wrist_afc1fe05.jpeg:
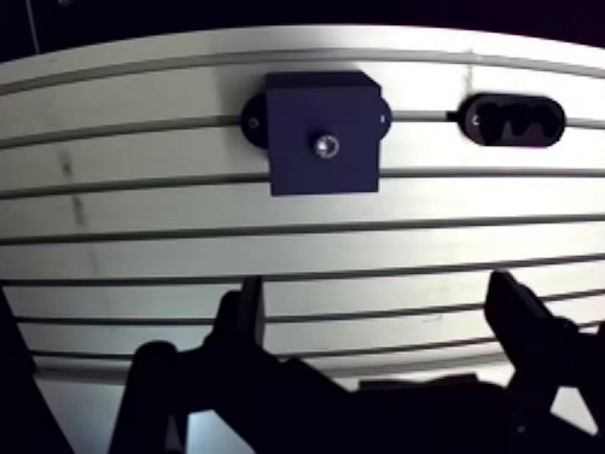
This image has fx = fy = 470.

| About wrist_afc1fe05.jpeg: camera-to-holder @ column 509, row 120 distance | 33.3 centimetres |
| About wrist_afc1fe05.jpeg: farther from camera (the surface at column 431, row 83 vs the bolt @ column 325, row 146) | The surface at column 431, row 83 |
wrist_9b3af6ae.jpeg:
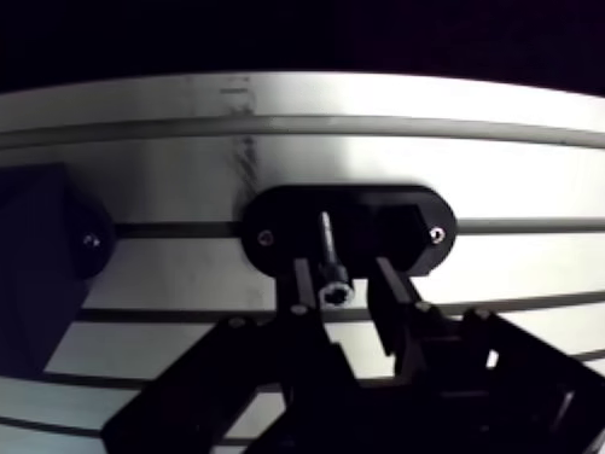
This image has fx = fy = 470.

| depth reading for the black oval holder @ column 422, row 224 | 20.6 centimetres |
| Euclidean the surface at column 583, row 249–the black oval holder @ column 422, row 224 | 12.2 centimetres |
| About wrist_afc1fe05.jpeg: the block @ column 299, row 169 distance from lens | 30.8 centimetres |
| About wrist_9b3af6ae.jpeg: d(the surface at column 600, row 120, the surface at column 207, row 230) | 22.1 centimetres |
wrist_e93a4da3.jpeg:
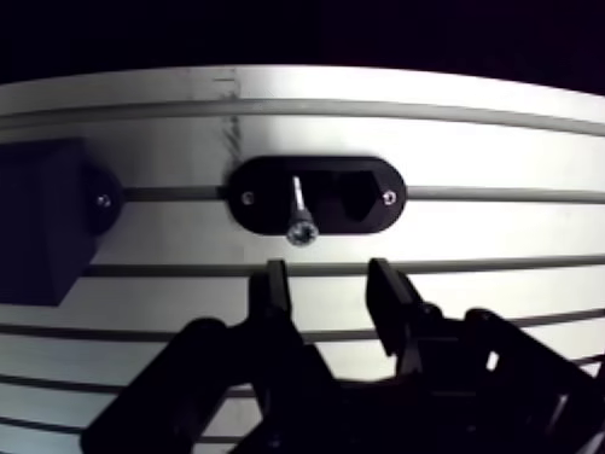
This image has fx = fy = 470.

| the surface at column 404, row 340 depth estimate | 13.5 centimetres |
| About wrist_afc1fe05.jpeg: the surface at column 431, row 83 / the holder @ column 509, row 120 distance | 7.0 centimetres |
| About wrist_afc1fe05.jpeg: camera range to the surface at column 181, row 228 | 40.3 centimetres |
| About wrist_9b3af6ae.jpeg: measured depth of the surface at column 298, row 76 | 19.6 centimetres |
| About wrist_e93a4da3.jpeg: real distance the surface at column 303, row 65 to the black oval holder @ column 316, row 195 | 7.4 centimetres |
